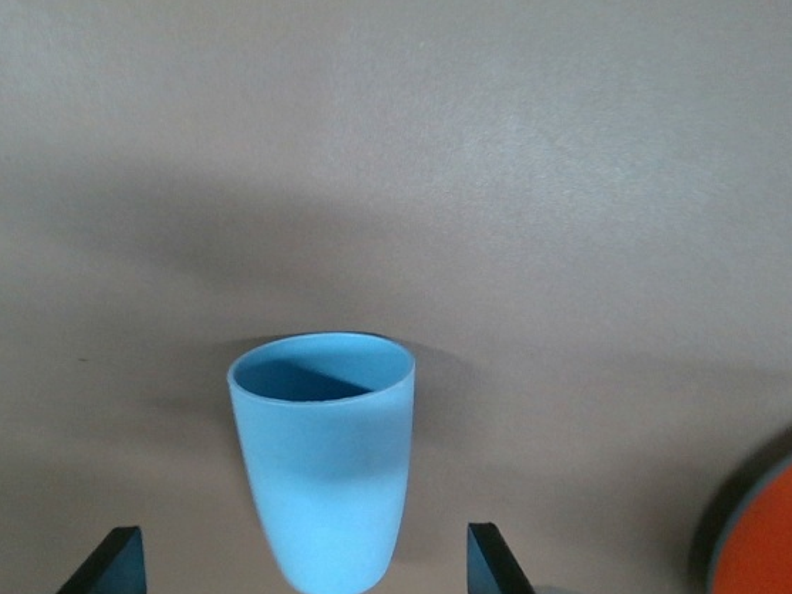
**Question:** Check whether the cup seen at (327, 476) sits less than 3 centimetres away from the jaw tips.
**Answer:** No.

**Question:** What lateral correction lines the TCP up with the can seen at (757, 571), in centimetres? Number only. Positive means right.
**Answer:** +19.4

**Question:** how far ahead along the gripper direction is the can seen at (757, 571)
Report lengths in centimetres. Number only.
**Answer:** 7.0

